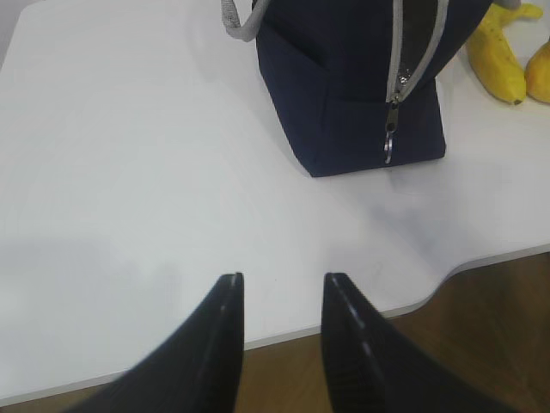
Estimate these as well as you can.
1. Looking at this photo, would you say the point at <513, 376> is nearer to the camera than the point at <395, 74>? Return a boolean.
false
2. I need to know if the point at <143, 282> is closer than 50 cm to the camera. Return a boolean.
true
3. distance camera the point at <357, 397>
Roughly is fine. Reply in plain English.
I'd say 8 cm.
